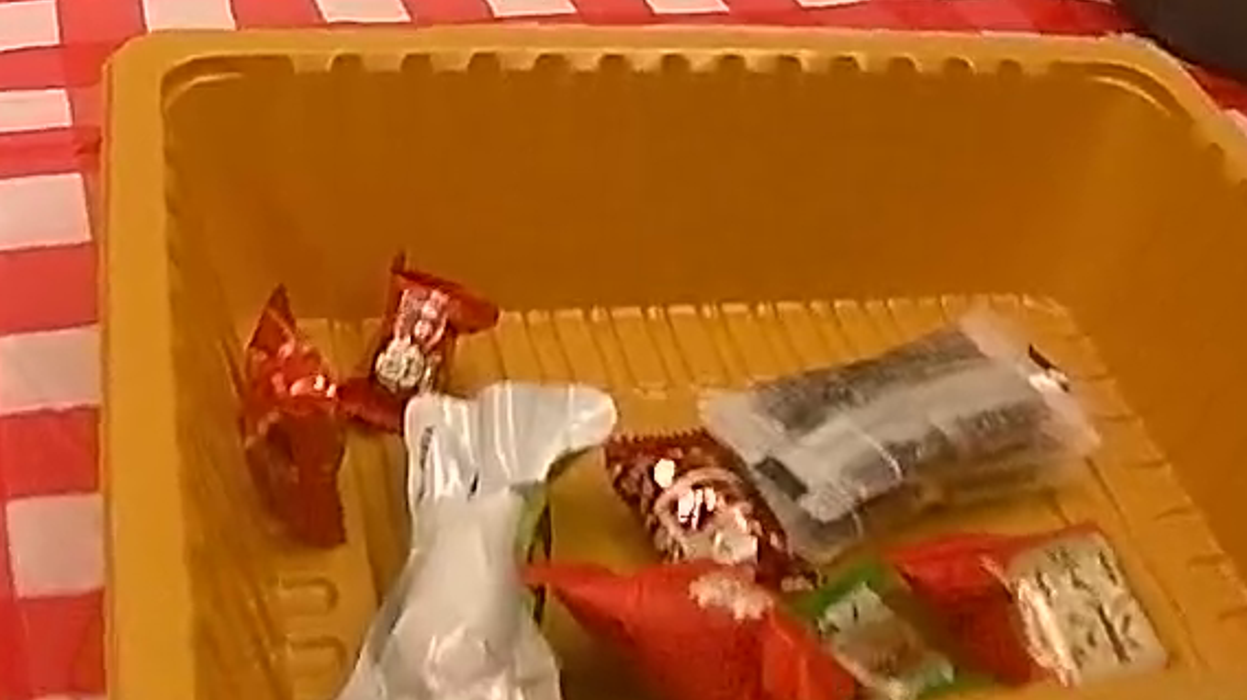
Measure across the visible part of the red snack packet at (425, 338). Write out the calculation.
Actual size ≈ 3.6 cm
Endpoints: (386, 431), (450, 280)
Size in pixels = √((450 − 386)² + (431 − 280)²) = 164 px
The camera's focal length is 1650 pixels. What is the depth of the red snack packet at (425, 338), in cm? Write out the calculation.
Distance from the camera = focal length × actual size / size in pixels = 1650 × 3.6 / 164 = 36.2 cm
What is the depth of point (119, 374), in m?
0.267
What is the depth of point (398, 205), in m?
0.377
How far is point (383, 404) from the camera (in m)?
0.356
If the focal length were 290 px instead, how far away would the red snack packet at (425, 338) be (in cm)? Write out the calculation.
Distance from the camera = focal length × actual size / size in pixels = 290 × 3.6 / 164 = 6.4 cm
